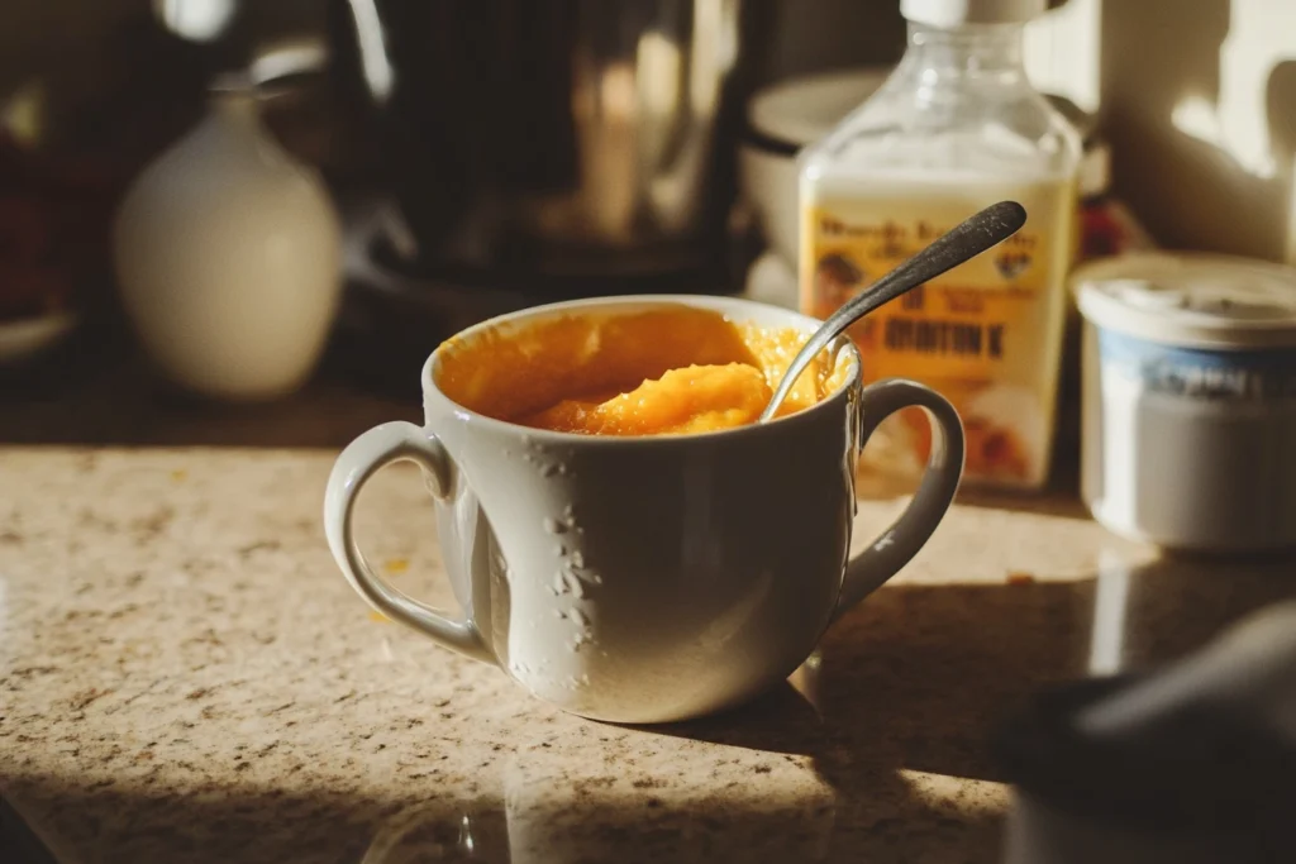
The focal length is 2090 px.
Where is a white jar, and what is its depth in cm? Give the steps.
Location: (230, 257)
Opposite edges: (218, 86), (241, 396)
Apparent span = √((241 - 218)² + (396 - 86)²) = 311 px
Real span ≈ 10.3 cm
Distance from the camera = focal length × real span / apparent span = 2090 × 10.3 / 311 = 69.2 cm
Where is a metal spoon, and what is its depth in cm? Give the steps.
Location: (905, 281)
Opposite edges: (757, 419), (1019, 204)
Apparent span = √((1019 - 757)² + (419 - 204)²) = 339 px
Real span ≈ 8.2 cm
Distance from the camera = focal length × real span / apparent span = 2090 × 8.2 / 339 = 50.6 cm
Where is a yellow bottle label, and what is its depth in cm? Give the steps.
Location: (954, 320)
Opposite edges: (846, 196), (1049, 447)
Apparent span = √((1049 - 846)² + (447 - 196)²) = 323 px
Real span ≈ 9.5 cm
Distance from the camera = focal length × real span / apparent span = 2090 × 9.5 / 323 = 61.5 cm
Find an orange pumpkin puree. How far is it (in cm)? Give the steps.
Location: (632, 371)
Opposite edges: (437, 375), (846, 371)
Apparent span = √((846 - 437)² + (375 - 371)²) = 409 px
Real span ≈ 10.4 cm
Distance from the camera = focal length × real span / apparent span = 2090 × 10.4 / 409 = 53.1 cm
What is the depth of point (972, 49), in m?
0.607
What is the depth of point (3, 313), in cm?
70.5
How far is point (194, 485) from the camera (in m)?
0.651
